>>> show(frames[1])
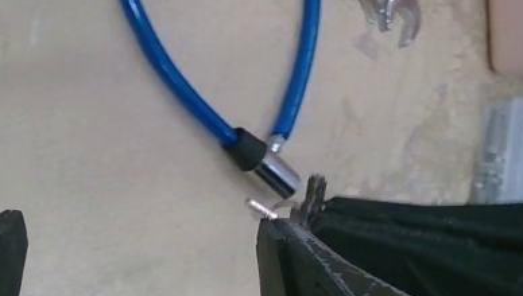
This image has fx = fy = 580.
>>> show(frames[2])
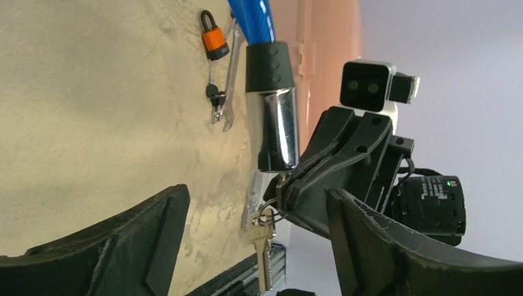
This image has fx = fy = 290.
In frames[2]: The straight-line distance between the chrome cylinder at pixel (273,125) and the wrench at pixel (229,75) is 42.2 centimeters.
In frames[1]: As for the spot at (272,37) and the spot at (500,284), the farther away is the spot at (272,37).
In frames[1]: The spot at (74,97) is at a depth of 32.2 centimeters.
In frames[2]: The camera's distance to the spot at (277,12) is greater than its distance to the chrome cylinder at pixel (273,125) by 54.1 centimeters.
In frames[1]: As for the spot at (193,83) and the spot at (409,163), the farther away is the spot at (409,163).
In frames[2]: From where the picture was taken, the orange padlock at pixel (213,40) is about 45.1 centimeters away.
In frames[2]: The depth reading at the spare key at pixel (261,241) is 15.2 centimeters.
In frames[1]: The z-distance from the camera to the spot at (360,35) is 48.9 centimeters.
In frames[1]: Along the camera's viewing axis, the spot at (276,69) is 42.7 centimeters out.
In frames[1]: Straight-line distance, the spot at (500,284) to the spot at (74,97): 23.0 centimeters.
